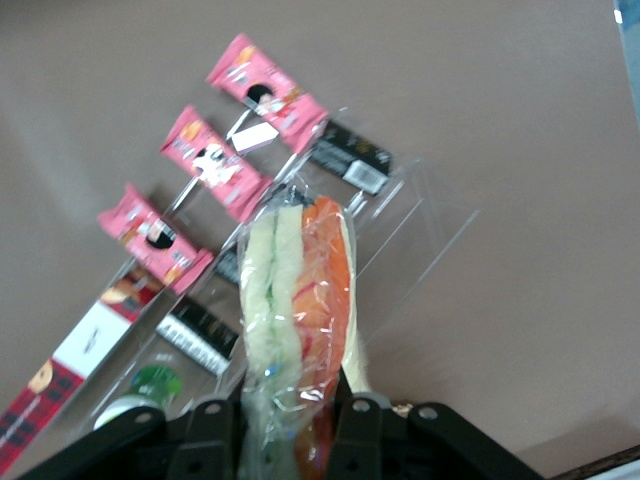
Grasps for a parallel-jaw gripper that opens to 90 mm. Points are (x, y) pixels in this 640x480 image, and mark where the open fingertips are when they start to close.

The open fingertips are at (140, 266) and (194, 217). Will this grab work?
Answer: Yes

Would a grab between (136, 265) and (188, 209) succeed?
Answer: Yes

